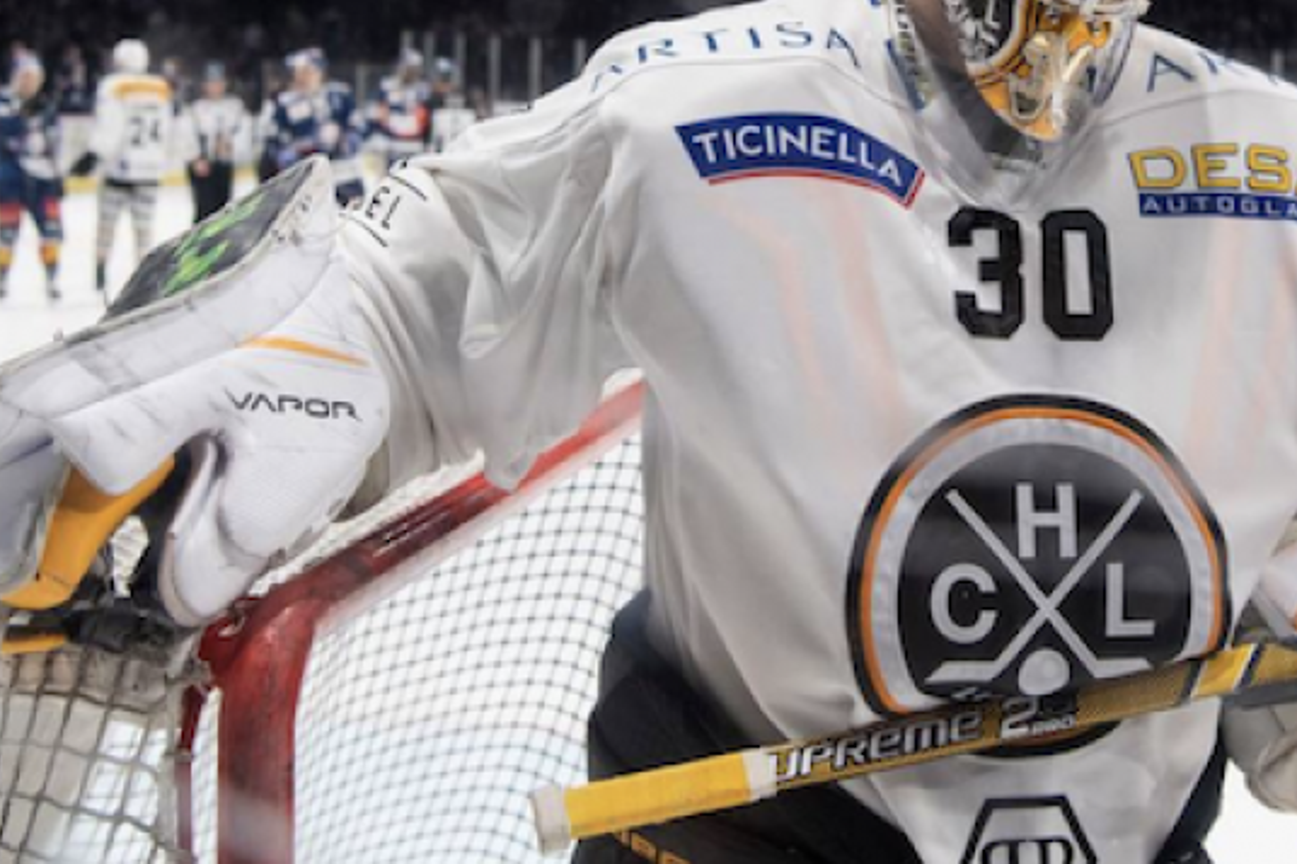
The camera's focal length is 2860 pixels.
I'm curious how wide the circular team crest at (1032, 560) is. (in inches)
Roughly 9.4 inches

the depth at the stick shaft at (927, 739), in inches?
Roughly 71.4 inches

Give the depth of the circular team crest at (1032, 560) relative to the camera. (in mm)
Roughly 1827 millimeters

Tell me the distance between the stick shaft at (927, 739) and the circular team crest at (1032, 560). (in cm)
Roughly 13.1 centimeters

